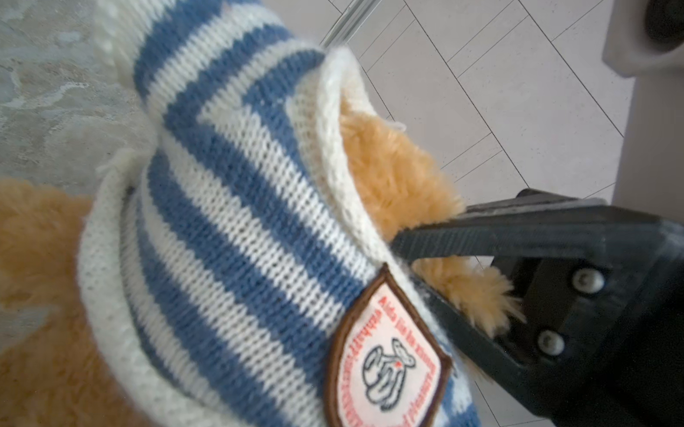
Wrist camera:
the depth at pixel 417,410 in cm? Just the number.
6.8

distance from camera to pixel 590,35 in cm? Just the number.
53.6

I need to know which of pixel 52,156 and pixel 158,37 is farther from the camera.
pixel 52,156

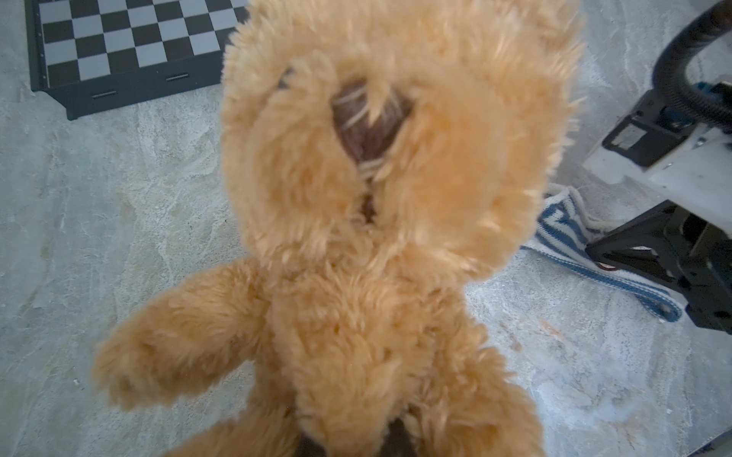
the depth at pixel 123,264 in cm? Just the number.
24.6

distance from camera to pixel 546,396 in cm? Just the number.
24.3

I need to know which of pixel 500,77 and pixel 150,220 is farther from the camera.
pixel 150,220

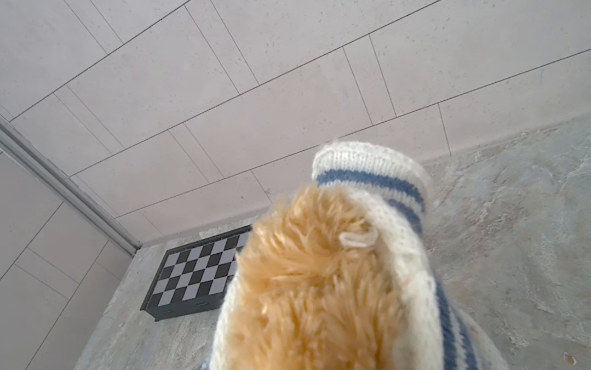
the depth at pixel 132,312 in cm? Just the number.
68.8

distance from camera to pixel 477,56 in cm? Just the number.
49.9

I need to know which of pixel 501,82 and pixel 366,245 is farther from the camera.
pixel 501,82

